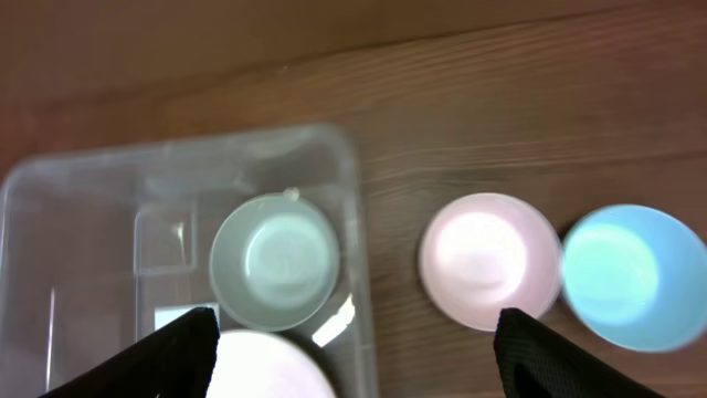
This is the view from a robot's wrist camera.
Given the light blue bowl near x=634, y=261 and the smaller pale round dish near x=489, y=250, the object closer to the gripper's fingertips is the smaller pale round dish.
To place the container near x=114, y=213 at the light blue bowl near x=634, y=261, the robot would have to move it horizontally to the right in the image.
